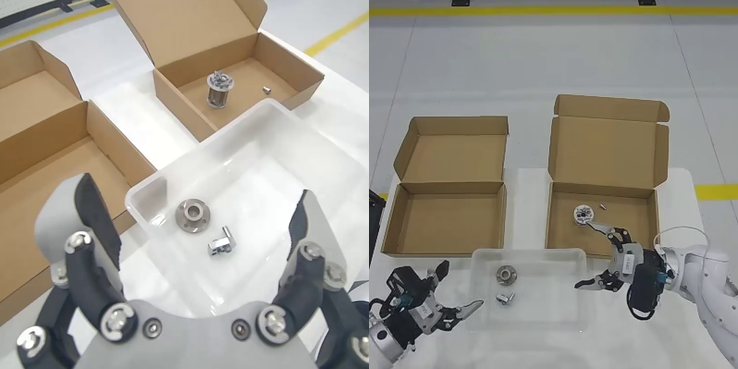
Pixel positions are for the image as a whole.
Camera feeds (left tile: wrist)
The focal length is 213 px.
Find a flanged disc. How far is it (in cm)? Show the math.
Pixel: (194, 215)
Endpoints: (175, 215), (210, 215)
Span in pixels = 210 - 175 = 35 px
Actual span: about 5.7 cm
Distance = focal length * actual span / span in pixels = 213 * 5.7 / 35 = 34.7 cm
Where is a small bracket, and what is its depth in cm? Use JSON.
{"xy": [222, 244], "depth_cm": 31.4}
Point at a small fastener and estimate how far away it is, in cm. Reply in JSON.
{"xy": [267, 89], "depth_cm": 50.3}
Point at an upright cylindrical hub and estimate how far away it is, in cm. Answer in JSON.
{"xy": [218, 90], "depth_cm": 41.9}
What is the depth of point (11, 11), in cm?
135.3
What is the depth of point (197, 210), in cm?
34.2
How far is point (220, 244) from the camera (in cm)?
31.3
